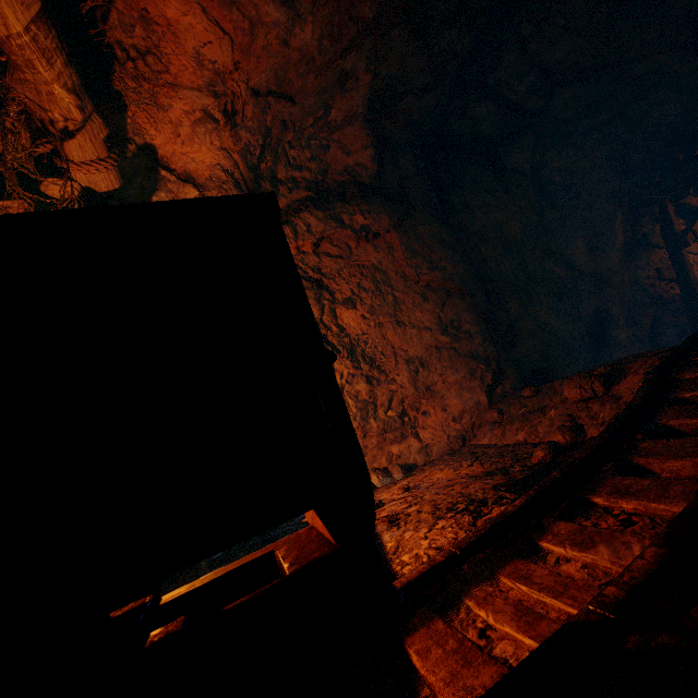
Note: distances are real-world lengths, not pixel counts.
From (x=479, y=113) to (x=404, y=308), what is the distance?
3.64 meters

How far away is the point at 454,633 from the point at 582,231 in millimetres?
7386

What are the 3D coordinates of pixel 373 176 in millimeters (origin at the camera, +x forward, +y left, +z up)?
(4930, -347, 2442)

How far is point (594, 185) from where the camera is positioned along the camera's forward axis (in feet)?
21.5

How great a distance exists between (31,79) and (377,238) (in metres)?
3.56

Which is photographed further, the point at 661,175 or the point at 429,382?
the point at 661,175

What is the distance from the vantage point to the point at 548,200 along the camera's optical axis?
21.1ft

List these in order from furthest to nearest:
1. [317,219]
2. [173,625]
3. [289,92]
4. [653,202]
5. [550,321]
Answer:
[653,202]
[550,321]
[317,219]
[289,92]
[173,625]

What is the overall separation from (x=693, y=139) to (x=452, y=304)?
584cm

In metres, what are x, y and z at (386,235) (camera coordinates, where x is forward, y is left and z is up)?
(4.85, -0.52, 1.58)

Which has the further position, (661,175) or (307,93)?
(661,175)

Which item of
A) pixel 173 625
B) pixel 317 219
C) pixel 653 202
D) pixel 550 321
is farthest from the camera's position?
pixel 653 202

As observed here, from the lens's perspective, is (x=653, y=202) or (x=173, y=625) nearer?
(x=173, y=625)

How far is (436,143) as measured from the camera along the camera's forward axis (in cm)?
615

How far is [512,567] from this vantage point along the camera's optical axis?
1498 millimetres

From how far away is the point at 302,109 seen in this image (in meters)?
4.24

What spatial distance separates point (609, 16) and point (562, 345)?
4.31 m

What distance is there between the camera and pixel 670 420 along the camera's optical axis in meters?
2.08

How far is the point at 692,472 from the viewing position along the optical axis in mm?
1692

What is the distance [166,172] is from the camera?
3.79m

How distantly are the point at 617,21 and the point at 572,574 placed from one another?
637 cm

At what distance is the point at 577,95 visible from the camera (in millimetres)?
5348

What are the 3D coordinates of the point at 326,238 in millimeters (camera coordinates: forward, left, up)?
(4676, 300, 1483)
